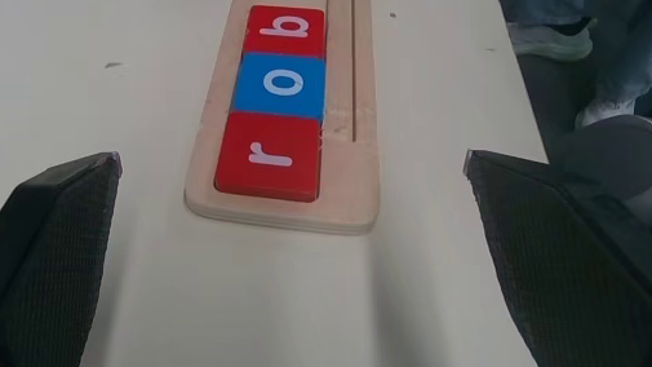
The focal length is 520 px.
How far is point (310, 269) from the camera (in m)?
0.152
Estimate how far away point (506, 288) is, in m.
0.089
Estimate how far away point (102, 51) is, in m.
0.211
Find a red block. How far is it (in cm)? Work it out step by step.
Position in the image: (271, 153)
Edge pixels: (221, 152), (318, 161)
Apparent span = sqrt((318 - 221)^2 + (161 - 152)^2) = 97 px
Real span ≈ 3.1 cm
Distance from the camera = focal length * real span / apparent span = 520 * 3.1 / 97 = 16.6 cm
